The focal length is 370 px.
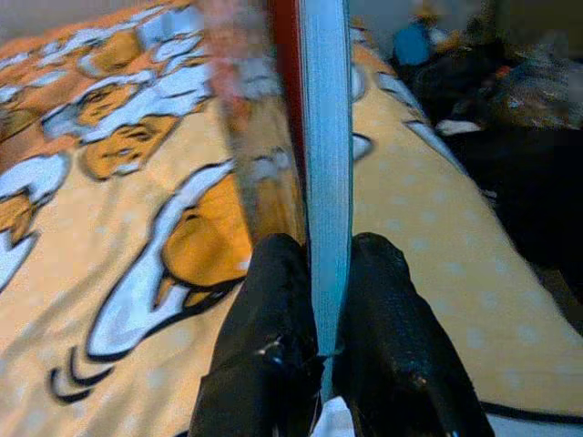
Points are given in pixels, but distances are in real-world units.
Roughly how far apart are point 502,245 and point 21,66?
1.142 m

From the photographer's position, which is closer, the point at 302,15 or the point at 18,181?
the point at 302,15

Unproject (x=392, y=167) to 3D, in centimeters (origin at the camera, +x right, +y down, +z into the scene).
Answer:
(8.4, -4.1, 30.9)

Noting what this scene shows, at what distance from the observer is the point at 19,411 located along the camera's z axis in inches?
9.47

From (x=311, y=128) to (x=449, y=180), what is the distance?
27.4 centimetres

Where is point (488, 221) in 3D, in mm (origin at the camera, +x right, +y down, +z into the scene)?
(150, 5, 281)

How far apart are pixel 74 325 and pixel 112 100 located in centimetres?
42.5

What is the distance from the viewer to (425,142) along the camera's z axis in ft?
1.154

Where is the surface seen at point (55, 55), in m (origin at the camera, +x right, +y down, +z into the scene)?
(-0.594, -0.405, 0.929)

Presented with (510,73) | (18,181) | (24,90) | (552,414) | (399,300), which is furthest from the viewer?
(510,73)

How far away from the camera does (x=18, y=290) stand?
0.314 meters

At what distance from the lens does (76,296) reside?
0.286 metres

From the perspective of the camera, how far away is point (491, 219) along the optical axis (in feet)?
0.936

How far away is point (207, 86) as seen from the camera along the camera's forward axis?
50.8 cm

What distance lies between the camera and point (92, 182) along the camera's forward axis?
15.80 inches

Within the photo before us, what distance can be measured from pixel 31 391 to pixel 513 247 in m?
0.345

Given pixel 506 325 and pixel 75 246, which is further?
pixel 75 246

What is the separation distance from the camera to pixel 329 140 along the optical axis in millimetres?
70

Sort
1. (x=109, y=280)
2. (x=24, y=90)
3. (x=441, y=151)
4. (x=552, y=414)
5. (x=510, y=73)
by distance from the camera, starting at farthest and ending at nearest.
(x=510, y=73), (x=24, y=90), (x=441, y=151), (x=109, y=280), (x=552, y=414)

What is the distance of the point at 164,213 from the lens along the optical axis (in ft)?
1.067

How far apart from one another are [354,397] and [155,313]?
222 millimetres

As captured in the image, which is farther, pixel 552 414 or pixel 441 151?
pixel 441 151

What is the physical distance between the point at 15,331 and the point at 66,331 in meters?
0.050
